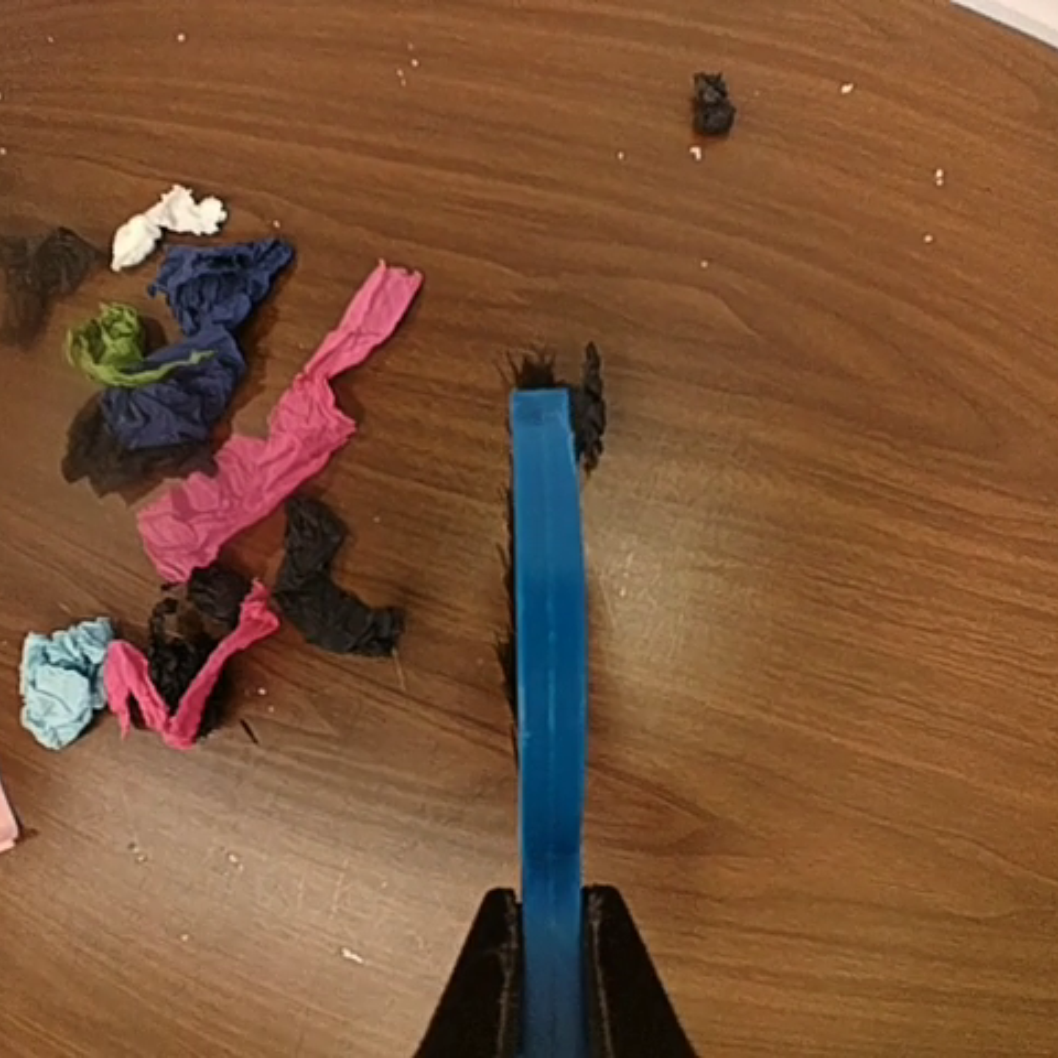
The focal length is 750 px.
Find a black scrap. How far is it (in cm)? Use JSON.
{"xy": [329, 616], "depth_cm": 26.7}
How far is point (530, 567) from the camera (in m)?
0.09
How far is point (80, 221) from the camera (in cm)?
30.2
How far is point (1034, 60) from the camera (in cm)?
28.4
